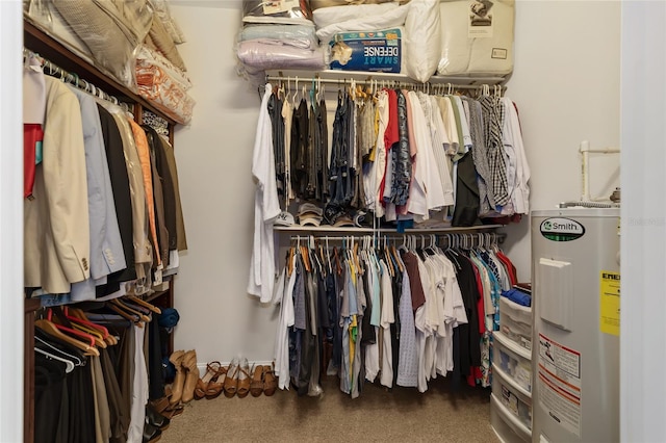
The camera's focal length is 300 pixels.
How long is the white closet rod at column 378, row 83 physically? ~1.63 meters
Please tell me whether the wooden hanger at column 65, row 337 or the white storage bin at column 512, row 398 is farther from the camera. the white storage bin
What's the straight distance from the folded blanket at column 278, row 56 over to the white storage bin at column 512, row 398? ~2.37 meters
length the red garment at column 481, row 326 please ~0.78 meters
